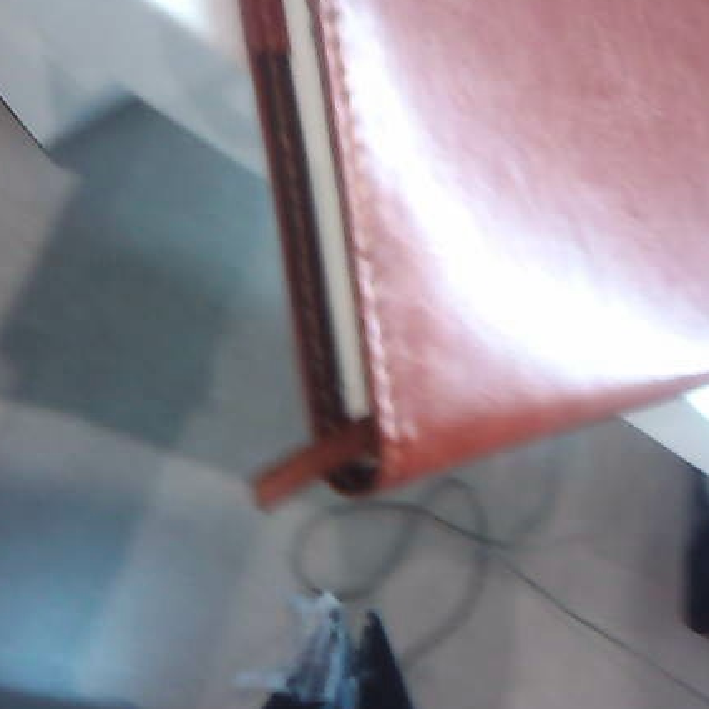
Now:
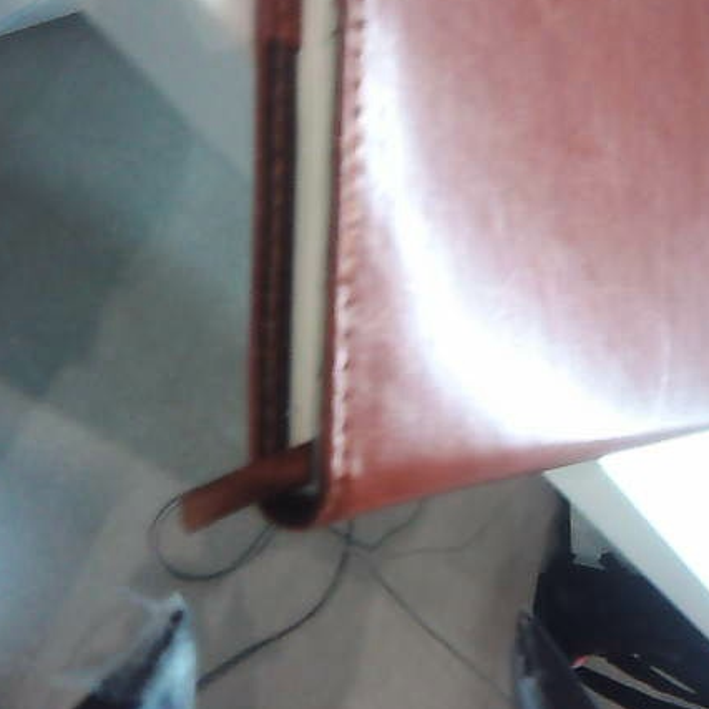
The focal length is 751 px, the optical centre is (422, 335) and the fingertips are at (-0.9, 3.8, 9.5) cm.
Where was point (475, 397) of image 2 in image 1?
[525, 349]
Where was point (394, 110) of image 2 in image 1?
[385, 88]
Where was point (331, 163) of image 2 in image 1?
[332, 149]
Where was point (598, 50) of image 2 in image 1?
out of view
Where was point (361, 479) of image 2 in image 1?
[418, 441]
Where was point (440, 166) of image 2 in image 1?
[444, 132]
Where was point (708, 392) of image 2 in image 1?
out of view
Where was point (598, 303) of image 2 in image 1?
[648, 239]
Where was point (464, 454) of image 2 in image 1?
[523, 405]
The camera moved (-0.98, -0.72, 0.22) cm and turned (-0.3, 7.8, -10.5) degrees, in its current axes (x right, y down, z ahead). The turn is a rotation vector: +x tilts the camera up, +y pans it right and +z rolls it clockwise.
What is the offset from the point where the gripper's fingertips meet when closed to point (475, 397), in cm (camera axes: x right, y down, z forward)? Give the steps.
Match in image 1: (525, 349)
Lens distortion: small
Without the rotation = (525, 349) rotated by (0.3, -7.8, 10.5) degrees = (419, 354)
Disparity in x = 419 - 475 = -56 px
Pixels from centre = 419 - 422 = -3 px
Depth = (focal length * move right - pixels from centre * move ahead) / disparity = (751 * (-0.98) - (-3) * 0.22) / (-56) = (-735.98 - (-0.66)) / (-56) = -735.32 / (-56) = 13.1 cm
Right of the camera = (x - centre x) * depth / focal length = (475 - 422) * 13.1 / 751 = 0.9 cm
Down from the camera = (y - centre y) * depth / focal length = (397 - 335) * 13.1 / 751 = 1.1 cm
From the fingertips = (right, down, depth) - fingertips = (0.9, 1.1, 13.1) - (-0.9, 3.8, 9.5) = (1.8, -2.7, 3.6) cm
Between the fingers? no
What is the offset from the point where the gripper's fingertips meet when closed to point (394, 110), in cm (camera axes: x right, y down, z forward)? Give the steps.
Match in image 1: (385, 88)
Lens distortion: small
Without the rotation = (385, 88) rotated by (0.3, -7.8, 10.5) degrees = (329, 69)
Disparity in x = 329 - 394 = -65 px
Pixels from centre = 329 - 422 = -93 px
Depth = (focal length * move right - pixels from centre * move ahead) / disparity = (751 * (-0.98) - (-93) * 0.22) / (-65) = (-735.98 - (-20.46)) / (-65) = -715.52 / (-65) = 11.0 cm
Right of the camera = (x - centre x) * depth / focal length = (394 - 422) * 11.0 / 751 = -0.4 cm
Down from the camera = (y - centre y) * depth / focal length = (110 - 335) * 11.0 / 751 = -3.3 cm
From the fingertips = (right, down, depth) - fingertips = (-0.4, -3.3, 11.0) - (-0.9, 3.8, 9.5) = (0.5, -7.1, 1.5) cm
Between the fingers? no
